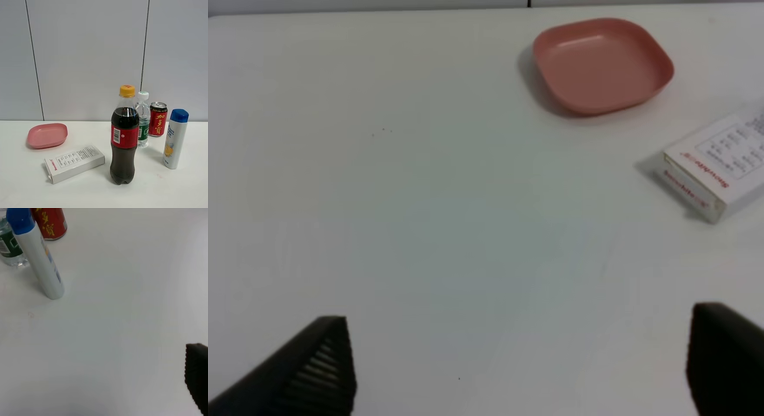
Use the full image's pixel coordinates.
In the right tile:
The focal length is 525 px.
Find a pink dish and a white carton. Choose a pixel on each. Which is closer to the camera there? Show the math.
Pink dish: pixel (603, 65), depth ≈ 57.2 cm
White carton: pixel (719, 168), depth ≈ 44.7 cm
Compare the depths: 44.7 < 57.2
Closer: white carton
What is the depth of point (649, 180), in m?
0.47
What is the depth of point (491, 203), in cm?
45.8
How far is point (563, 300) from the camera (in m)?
0.40
